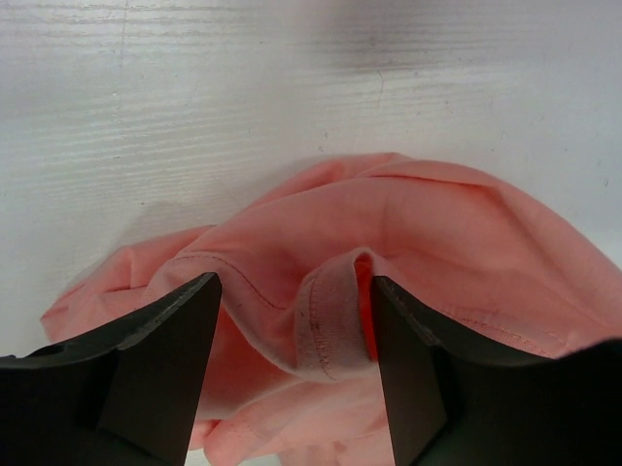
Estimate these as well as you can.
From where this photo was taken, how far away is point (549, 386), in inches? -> 1.8
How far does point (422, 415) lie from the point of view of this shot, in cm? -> 8.6
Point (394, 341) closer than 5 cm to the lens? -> no
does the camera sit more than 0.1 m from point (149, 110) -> yes
